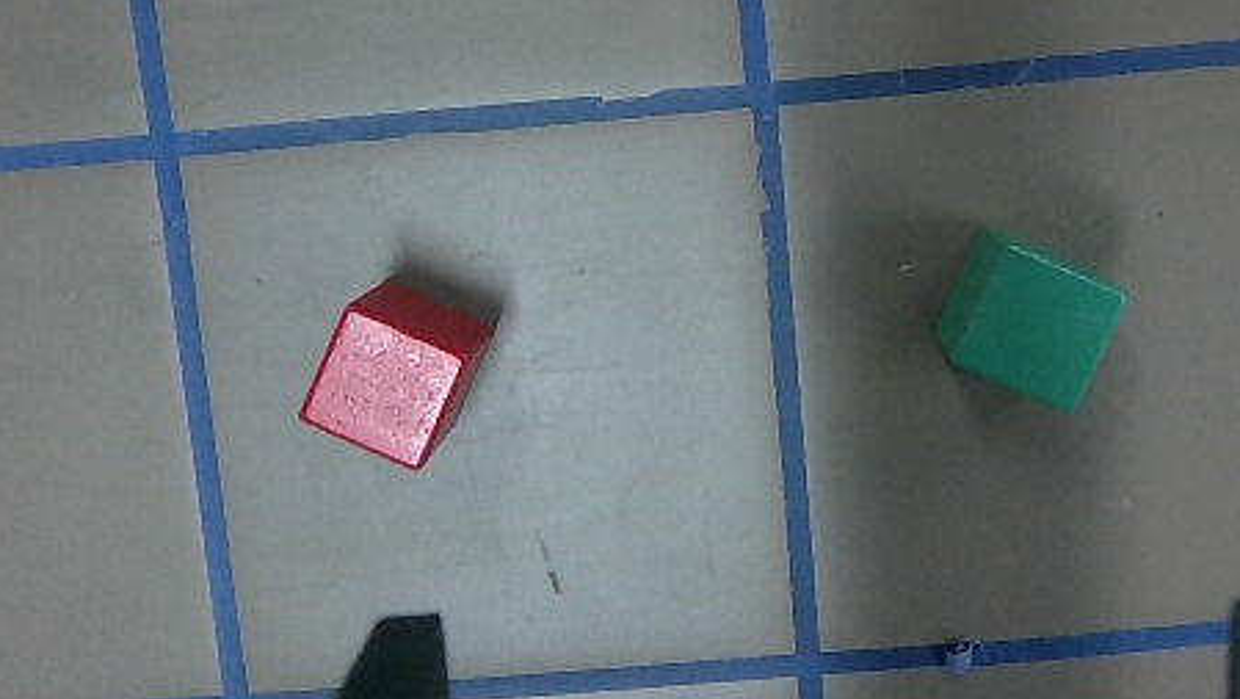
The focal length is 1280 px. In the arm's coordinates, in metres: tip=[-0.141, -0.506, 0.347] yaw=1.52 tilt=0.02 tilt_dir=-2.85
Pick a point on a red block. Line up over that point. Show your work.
Red block: pixel (404, 352)
Spot straight below the gripper: (772, 235)
Offset right in the picture ≈ -0.136 m
Offset up in the picture ≈ -0.033 m
Picture right, in the arm's axes = (cos(yaw), sin(yaw)) = (cos(1.52), sin(1.52)) = (0.051, 0.999)
Picture up, in the arm's axes = (-sin(yaw), cos(yaw)) = (-0.999, 0.051)
Move = offset right × picture right + offset up × picture up = -0.136 × (0.051, 0.999) + (-0.033) × (-0.999, 0.051) = (0.026, -0.138) m
New position = tip + move = (-0.141, -0.506) + (0.026, -0.138) = (-0.115, -0.644) m
Length of the move = √(0.026² + (-0.138)²) = 0.140 m
Lined up already (within 0.02 m)? 0.140 ≥ 0.02, so no
